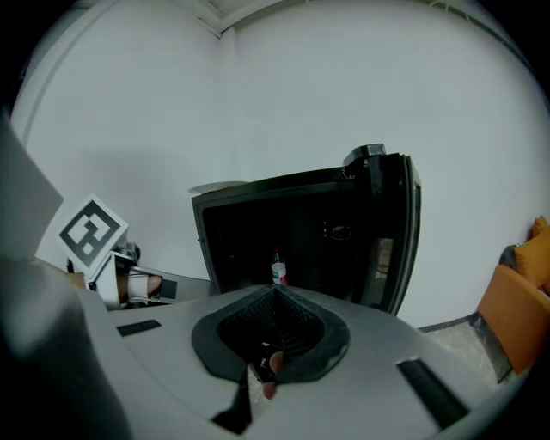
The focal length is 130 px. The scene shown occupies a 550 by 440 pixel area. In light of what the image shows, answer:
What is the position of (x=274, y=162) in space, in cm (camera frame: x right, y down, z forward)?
(-0.8, -28.3, 59.1)

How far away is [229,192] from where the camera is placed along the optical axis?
0.790 feet

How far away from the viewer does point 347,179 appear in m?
0.160

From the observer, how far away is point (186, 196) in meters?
0.526

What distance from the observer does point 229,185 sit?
24.8cm

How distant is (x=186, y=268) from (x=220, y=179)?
525 millimetres

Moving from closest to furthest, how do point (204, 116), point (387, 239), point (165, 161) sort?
point (387, 239)
point (165, 161)
point (204, 116)

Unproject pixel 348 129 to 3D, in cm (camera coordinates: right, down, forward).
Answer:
(30.2, -38.7, 43.5)

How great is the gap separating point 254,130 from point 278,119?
138 mm

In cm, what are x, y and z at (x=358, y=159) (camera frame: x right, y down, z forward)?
(9.4, -7.1, 12.5)

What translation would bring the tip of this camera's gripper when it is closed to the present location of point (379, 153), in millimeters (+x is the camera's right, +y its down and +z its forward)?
(116, -125, 0)

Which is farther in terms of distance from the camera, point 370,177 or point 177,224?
point 177,224

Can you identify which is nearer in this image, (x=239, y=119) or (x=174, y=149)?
(x=174, y=149)

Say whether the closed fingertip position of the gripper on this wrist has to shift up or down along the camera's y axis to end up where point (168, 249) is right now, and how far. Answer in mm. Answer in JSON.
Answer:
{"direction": "down", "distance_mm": 64}

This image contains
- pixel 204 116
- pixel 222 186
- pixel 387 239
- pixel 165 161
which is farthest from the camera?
pixel 204 116

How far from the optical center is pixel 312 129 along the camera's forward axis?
0.492 m

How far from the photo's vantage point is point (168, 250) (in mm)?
448

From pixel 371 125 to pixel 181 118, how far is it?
876 millimetres

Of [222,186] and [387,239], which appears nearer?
[387,239]

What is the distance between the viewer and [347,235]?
20.9cm

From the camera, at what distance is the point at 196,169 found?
56.6 centimetres

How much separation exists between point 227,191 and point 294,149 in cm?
44.0

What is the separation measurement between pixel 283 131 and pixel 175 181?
0.543 metres

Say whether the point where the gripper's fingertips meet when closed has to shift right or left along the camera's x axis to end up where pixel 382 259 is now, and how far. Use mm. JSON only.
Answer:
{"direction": "right", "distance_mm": 128}

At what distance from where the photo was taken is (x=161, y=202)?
43.0 cm

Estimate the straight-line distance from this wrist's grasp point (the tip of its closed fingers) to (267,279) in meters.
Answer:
0.500

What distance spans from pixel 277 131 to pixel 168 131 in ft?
1.680
